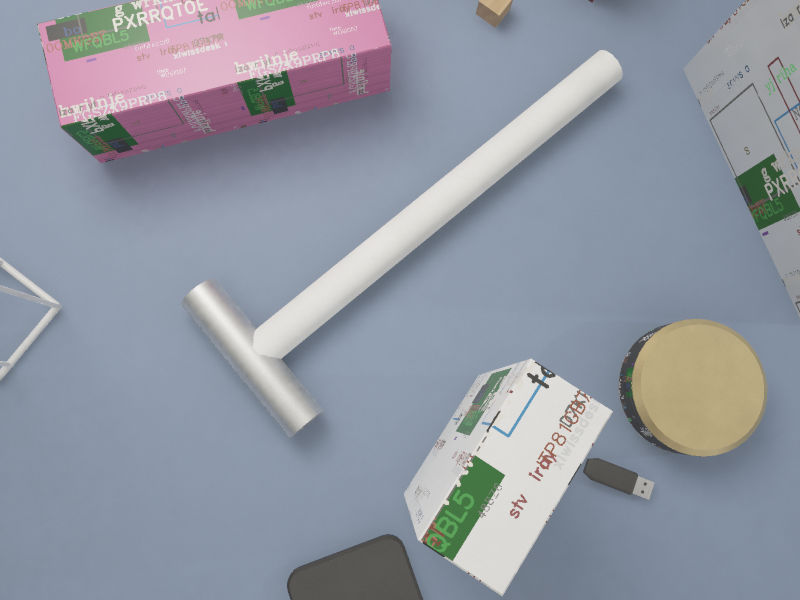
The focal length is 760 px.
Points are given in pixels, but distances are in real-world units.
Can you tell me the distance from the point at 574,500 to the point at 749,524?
4.51 inches

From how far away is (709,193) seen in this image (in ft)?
1.718

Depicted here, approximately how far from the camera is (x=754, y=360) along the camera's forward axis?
0.473 metres

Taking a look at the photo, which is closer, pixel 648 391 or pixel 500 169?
pixel 648 391

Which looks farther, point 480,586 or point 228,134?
point 228,134

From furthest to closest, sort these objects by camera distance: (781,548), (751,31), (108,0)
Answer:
1. (108,0)
2. (781,548)
3. (751,31)

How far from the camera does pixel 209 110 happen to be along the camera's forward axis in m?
0.479

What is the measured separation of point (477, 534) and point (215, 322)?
23.1 centimetres

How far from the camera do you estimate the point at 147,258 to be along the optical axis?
0.506 meters

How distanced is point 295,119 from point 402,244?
0.119m

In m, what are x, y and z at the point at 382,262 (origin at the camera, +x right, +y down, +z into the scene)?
(-0.011, -0.024, 0.486)

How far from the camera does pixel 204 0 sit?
46.0 centimetres

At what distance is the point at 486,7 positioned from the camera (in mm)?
520

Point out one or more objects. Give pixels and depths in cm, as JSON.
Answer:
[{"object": "USB stick", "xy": [618, 478], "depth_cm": 48.7}, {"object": "can", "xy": [693, 388], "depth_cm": 46.9}]

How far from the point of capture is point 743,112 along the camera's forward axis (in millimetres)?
487

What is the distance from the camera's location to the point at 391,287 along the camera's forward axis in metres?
0.508

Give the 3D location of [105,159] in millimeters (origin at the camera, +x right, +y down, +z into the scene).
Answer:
(-197, -94, 509)

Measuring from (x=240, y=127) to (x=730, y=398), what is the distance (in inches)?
14.26
